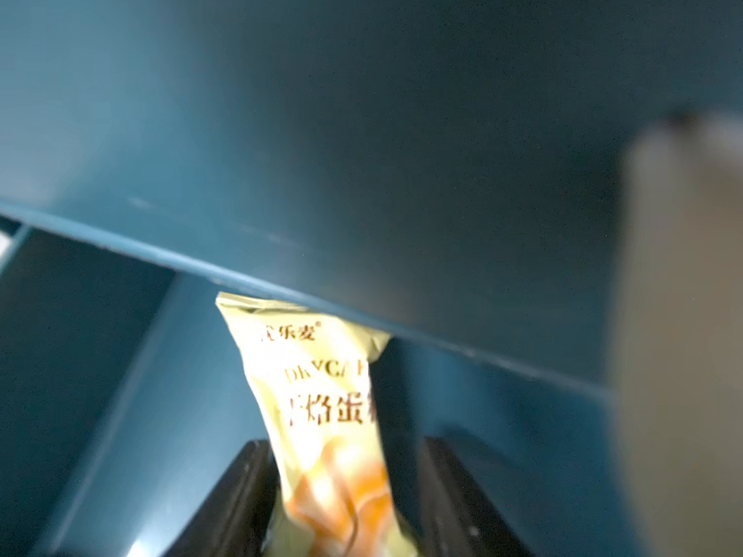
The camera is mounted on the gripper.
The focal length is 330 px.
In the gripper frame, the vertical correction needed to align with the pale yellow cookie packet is 1.0 inches up.
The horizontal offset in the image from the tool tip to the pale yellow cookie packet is 0.3 inches left.
